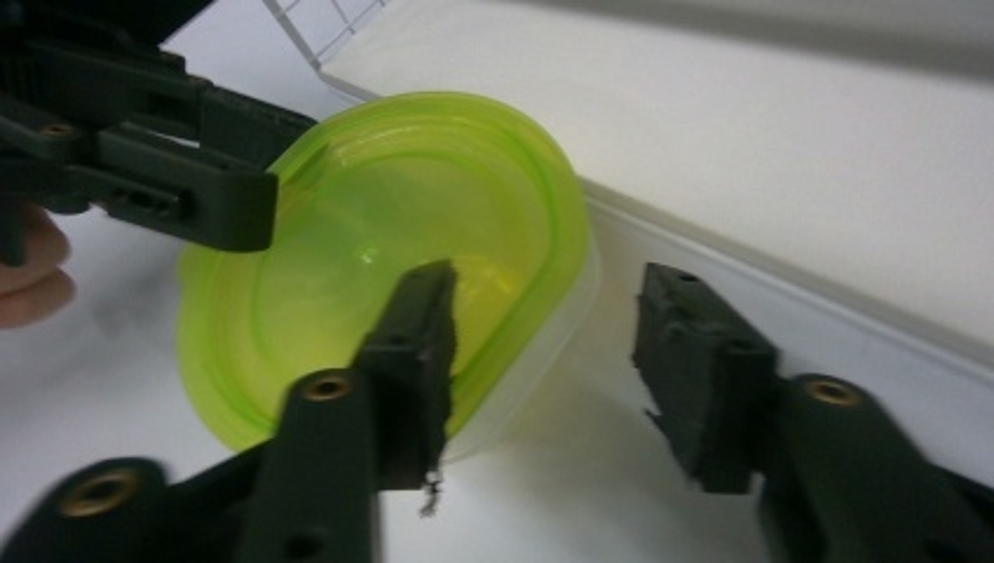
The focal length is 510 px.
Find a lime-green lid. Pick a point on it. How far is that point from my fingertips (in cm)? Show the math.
Where the fingertips would meet: pixel (536, 320), depth ~ 11.2 cm
Lime-green lid: pixel (425, 179), depth ~ 13.1 cm
Forward = object depth - fingertip depth = 13.1 - 11.2 = 1.9 cm
Right of the fingertips ~ -2.7 cm
Down from the fingertips ~ -3.5 cm
Straight-line distance = sqrt(forward**2 + right**2 + down**2) = sqrt(1.9**2 + (-2.7)**2 + (-3.5)**2) = 4.8 cm
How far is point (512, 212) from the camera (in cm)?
11.5
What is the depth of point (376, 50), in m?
0.260
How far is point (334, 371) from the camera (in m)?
0.072
